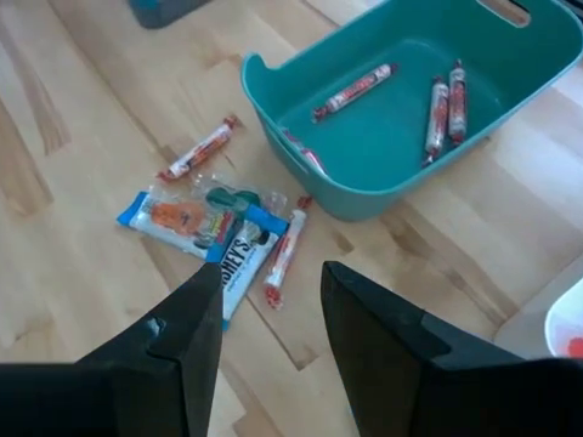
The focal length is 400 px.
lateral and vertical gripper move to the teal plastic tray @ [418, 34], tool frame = right 5.6 in, then up 3.2 in
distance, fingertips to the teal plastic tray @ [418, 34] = 13.0 in
